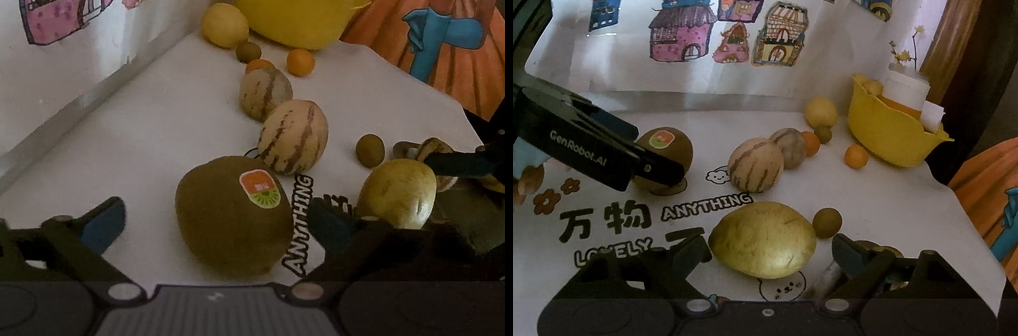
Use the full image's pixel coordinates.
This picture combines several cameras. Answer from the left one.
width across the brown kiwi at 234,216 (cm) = 5.4
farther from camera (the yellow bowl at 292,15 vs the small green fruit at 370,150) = yellow bowl
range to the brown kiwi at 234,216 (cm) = 13.3
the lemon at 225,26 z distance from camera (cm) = 36.2
